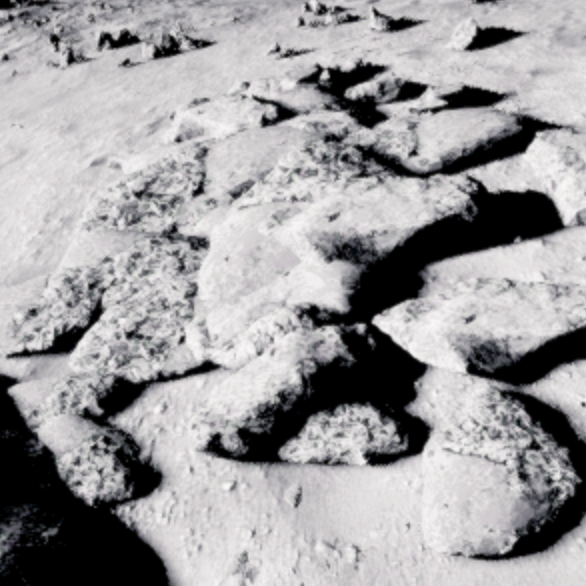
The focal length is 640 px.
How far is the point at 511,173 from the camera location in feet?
21.0

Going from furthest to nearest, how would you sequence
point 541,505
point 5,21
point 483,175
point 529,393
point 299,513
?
point 5,21, point 483,175, point 529,393, point 299,513, point 541,505

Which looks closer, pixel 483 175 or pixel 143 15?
pixel 483 175

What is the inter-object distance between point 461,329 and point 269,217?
217cm

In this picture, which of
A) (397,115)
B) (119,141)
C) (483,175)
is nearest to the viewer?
(483,175)

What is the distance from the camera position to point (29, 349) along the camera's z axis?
547cm

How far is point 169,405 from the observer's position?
15.3ft

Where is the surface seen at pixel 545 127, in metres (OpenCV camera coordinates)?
(2.55, -1.73, 7.17)

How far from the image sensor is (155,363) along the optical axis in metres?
4.90

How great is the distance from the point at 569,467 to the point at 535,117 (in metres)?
4.98

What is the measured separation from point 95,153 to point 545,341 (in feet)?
24.6

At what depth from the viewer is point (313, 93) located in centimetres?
874

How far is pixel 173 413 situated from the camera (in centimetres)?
460

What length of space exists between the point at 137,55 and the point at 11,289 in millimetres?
10897

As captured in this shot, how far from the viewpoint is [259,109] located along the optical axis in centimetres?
818

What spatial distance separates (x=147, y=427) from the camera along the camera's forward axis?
4536 mm

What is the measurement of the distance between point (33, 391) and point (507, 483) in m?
3.50

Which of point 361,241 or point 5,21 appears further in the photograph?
point 5,21

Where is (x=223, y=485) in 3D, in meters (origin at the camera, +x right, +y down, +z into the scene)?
(-0.46, 1.20, 3.98)

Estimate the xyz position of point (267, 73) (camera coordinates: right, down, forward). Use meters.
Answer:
(-0.54, -3.89, 11.40)

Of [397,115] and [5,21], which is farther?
[5,21]

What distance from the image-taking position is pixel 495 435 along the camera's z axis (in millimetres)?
3683

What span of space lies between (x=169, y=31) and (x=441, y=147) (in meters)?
13.1
